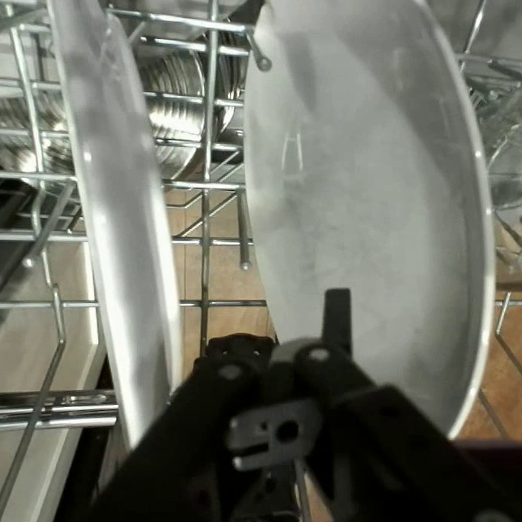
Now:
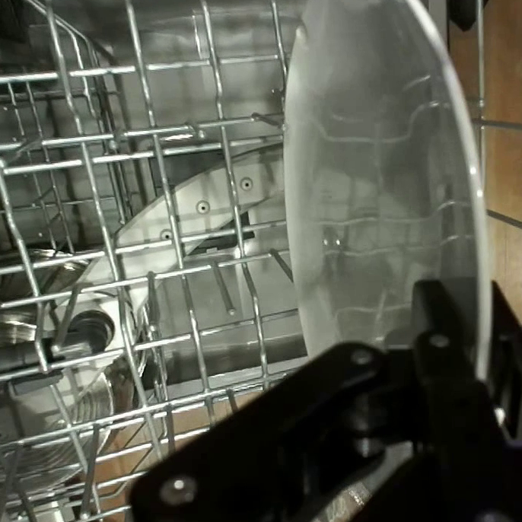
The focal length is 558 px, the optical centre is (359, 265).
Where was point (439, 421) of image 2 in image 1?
on the gripper
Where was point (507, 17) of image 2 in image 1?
out of view
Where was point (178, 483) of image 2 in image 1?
on the gripper
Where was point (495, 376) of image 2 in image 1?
on the gripper
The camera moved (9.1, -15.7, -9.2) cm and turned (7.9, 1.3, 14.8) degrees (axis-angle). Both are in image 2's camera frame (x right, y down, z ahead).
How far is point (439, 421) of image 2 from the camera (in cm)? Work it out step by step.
In image 1: it moves with the camera, so can't triangulate
Depth by eye ≈ 9.3 cm
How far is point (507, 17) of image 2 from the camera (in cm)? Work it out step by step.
In image 1: out of view, so can't triangulate
Depth by eye ≈ 100.3 cm
